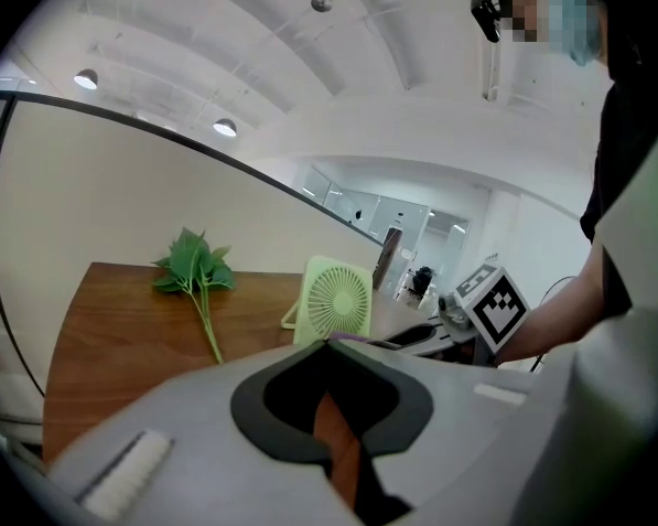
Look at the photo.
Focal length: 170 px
Pick the farther one: the point at 399,135 or the point at 184,182.
=> Between the point at 184,182 and the point at 399,135, the one that lies farther from the camera is the point at 399,135.
What's the distance from my viewpoint to the fan at pixel 336,301?
=> The fan at pixel 336,301 lies at roughly 0.24 m from the camera.
Which is nearest the camera out of the point at 385,274 and the point at 383,217?
=> Of the point at 385,274 and the point at 383,217, the one in front from the camera's view is the point at 385,274.
Measured from the camera, is the point at 476,319 farther than the point at 286,275? Yes or no?
=> no
I'm wondering how far the point at 286,275 is from the fan at pixel 336,301.
=> From the fan at pixel 336,301 to the point at 286,275 it is 0.36 m.
Can you tell how far the point at 446,261 is from the camera?
=> The camera depth at the point at 446,261 is 3.28 m.
Please determine how far apart the point at 476,319 and the point at 446,261 are.
=> The distance of the point at 476,319 from the point at 446,261 is about 4.02 m.
